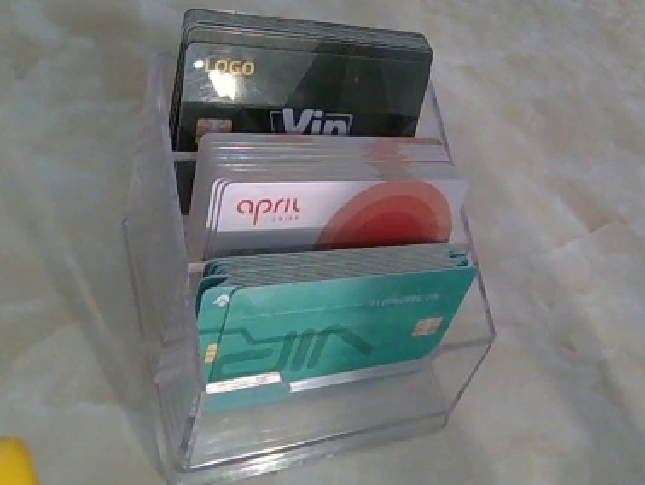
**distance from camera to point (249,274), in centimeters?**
About 18.7 centimetres.

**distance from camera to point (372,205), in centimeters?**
About 21.1 centimetres.

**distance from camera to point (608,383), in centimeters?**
About 29.5 centimetres.

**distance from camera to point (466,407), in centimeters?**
About 26.1 centimetres.

